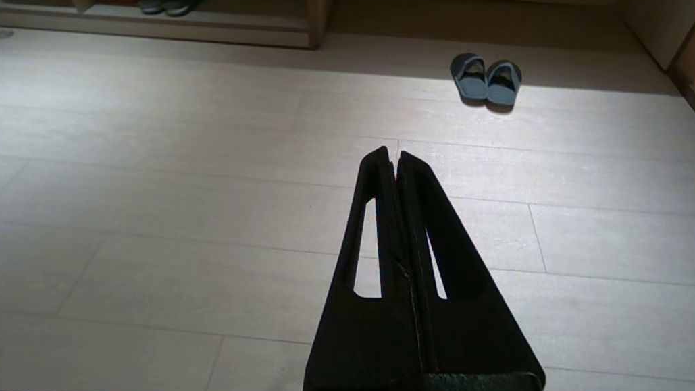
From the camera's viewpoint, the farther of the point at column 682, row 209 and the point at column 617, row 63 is the point at column 617, row 63.
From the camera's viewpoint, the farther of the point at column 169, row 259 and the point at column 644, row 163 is the point at column 644, row 163.
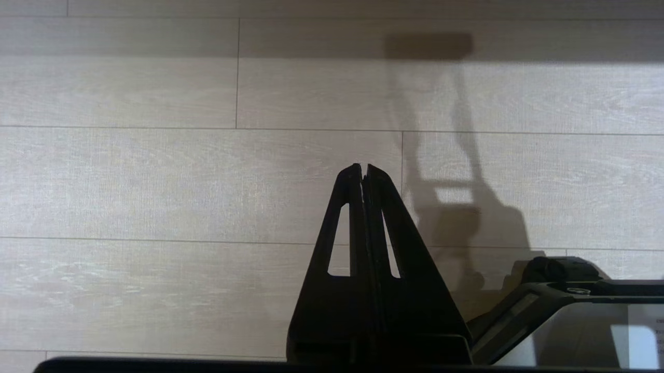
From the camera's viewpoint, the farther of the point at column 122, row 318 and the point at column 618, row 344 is the point at column 122, row 318.
